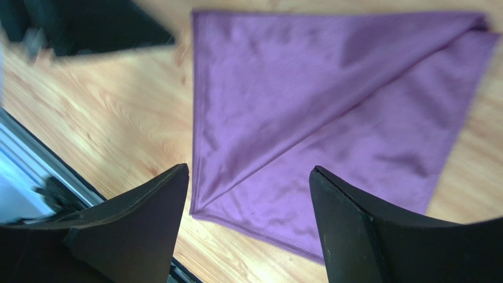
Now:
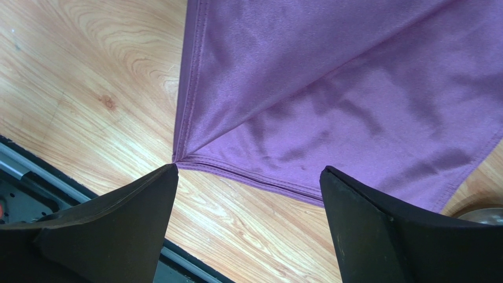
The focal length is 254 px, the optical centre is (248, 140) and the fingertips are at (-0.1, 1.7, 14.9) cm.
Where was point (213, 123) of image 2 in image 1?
[214, 187]
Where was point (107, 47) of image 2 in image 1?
[153, 139]
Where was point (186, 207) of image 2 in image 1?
[205, 249]
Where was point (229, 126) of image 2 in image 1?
[225, 189]
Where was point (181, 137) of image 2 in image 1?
[194, 196]
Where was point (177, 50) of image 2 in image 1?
[190, 140]
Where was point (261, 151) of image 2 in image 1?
[249, 209]
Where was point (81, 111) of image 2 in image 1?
[140, 178]
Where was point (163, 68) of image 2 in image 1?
[184, 151]
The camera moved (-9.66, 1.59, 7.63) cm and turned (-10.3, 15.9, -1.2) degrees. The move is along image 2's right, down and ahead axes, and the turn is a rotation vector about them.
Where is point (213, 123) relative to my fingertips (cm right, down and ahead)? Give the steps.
Same point in image 1: (214, 187)
Lens distortion: small
With the camera's turn undone = (214, 187) rotated by (10.3, -15.9, 1.2) degrees = (138, 141)
Disparity in x = 138 − 213 = -75 px
Pixels from centre = 138 − 248 = -110 px
Depth = (focal length × move right − pixels from centre × move ahead) / disparity = (254 × (-9.66) − (-110) × 7.63) / (-75) = (-2453.64 − (-839.3)) / (-75) = -1614.34 / (-75) = 21.5 cm
Right of the camera = (x − centre x) × depth / focal length = (213 − 248) × 21.5 / 254 = -3.0 cm
Down from the camera = (y − centre y) × depth / focal length = (123 − 140) × 21.5 / 254 = -1.4 cm
Offset = (right, down, depth) − fingertips = (-3.0, -1.4, 21.5) − (-0.1, 1.7, 14.9) = (-2.9, -3.1, 6.6) cm
Is that point where the fingertips would close? no
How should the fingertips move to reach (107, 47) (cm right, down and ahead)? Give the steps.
Same point in image 1: (153, 139)
Lens distortion: small
With the camera's turn undone = (153, 139) rotated by (10.3, -15.9, 1.2) degrees = (58, 85)
Disparity in x = 58 − 107 = -49 px
Pixels from centre = 58 − 248 = -190 px
Depth = (focal length × move right − pixels from centre × move ahead) / disparity = (254 × (-9.66) − (-190) × 7.63) / (-49) = (-2453.64 − (-1449.7)) / (-49) = -1003.94 / (-49) = 20.5 cm
Right of the camera = (x − centre x) × depth / focal length = (107 − 248) × 20.5 / 254 = -11.4 cm
Down from the camera = (y − centre y) × depth / focal length = (47 − 140) × 20.5 / 254 = -7.5 cm
Offset = (right, down, depth) − fingertips = (-11.4, -7.5, 20.5) − (-0.1, 1.7, 14.9) = (-11.3, -9.2, 5.6) cm
Is that point where the fingertips would close? no
